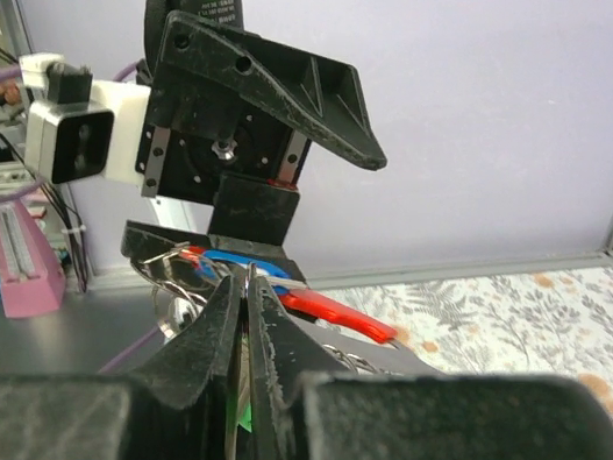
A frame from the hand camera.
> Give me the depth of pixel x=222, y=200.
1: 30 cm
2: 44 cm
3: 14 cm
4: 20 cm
1
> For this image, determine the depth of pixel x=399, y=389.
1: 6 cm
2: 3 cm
2
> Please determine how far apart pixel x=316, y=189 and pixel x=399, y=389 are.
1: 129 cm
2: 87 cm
2
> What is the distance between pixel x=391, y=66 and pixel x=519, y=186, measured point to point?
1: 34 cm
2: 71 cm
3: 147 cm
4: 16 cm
1
